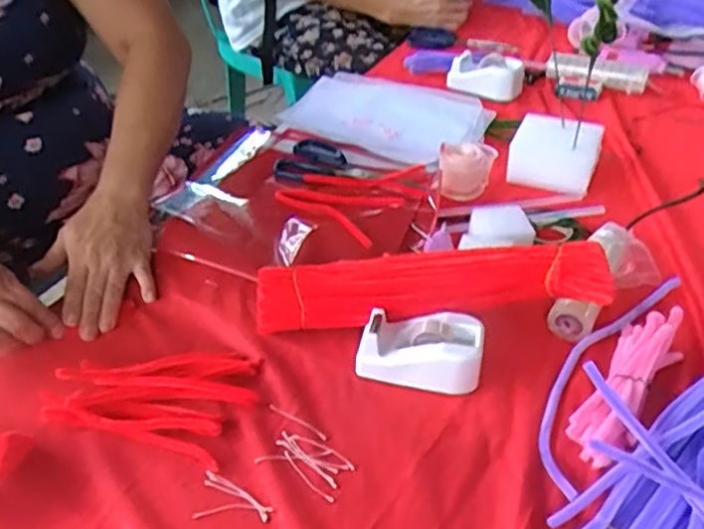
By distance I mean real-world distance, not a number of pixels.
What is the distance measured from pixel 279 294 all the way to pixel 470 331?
17.3 cm

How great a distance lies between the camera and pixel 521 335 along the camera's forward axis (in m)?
0.58

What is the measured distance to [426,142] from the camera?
863mm

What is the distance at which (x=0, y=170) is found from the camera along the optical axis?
2.650ft

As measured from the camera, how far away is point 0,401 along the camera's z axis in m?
0.56

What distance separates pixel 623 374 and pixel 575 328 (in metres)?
0.06

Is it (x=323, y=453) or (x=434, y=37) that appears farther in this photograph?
(x=434, y=37)

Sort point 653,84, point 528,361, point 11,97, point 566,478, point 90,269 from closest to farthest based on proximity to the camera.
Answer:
point 566,478, point 528,361, point 90,269, point 11,97, point 653,84

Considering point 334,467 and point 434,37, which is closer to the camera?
point 334,467

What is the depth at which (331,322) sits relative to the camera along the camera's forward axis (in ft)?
1.94

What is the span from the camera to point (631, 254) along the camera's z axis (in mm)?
647

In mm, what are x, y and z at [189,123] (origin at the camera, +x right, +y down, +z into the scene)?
(-230, -199, 941)

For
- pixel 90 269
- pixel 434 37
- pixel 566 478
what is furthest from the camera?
pixel 434 37

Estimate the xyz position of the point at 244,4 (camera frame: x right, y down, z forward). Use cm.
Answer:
(-20.7, -49.8, 127.4)

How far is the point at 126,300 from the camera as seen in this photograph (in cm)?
65.8

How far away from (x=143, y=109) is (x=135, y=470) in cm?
36.1

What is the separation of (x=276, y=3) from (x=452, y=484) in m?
0.99

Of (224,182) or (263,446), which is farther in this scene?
(224,182)

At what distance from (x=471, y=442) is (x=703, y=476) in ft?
0.52

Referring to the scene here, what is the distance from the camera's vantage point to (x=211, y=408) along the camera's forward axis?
1.807ft

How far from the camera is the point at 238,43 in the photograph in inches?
54.05

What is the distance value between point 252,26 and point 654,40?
747 mm

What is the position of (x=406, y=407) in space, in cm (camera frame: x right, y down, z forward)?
(4.4, 11.6, 54.2)
